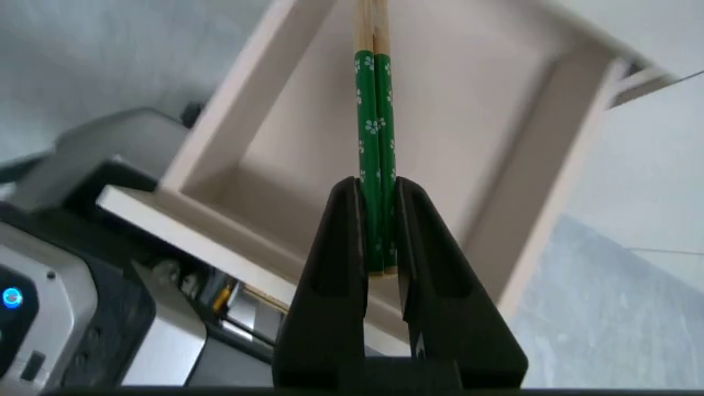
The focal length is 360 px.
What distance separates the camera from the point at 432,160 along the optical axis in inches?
19.57

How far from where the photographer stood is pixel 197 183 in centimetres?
37.4

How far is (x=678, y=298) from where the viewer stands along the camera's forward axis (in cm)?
87.9

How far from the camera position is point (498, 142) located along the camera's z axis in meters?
0.50

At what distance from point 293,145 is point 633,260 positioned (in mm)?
892

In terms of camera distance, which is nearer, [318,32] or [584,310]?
[318,32]

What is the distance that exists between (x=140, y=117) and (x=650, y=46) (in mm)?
686

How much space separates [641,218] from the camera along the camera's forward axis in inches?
25.05

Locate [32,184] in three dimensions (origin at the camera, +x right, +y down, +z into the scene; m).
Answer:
(-0.492, -0.020, 0.551)

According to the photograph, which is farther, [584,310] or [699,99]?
[584,310]

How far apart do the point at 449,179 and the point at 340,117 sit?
0.569ft

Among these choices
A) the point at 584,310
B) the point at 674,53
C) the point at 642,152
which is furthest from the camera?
the point at 584,310

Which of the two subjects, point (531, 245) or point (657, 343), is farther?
point (657, 343)

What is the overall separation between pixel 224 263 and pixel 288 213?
0.573 feet

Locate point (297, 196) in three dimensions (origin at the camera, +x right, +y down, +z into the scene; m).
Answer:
(-0.070, -0.001, 0.479)

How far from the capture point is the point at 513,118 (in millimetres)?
499

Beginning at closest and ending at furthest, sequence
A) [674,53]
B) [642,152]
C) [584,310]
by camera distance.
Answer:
[674,53], [642,152], [584,310]

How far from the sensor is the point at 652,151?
0.43m

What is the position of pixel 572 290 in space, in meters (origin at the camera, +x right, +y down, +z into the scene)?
(0.543, 0.229, 0.866)

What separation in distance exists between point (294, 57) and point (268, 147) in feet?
0.40

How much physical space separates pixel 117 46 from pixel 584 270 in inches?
48.18

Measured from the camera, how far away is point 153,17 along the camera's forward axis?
0.81m

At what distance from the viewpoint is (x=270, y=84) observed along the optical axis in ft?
1.43
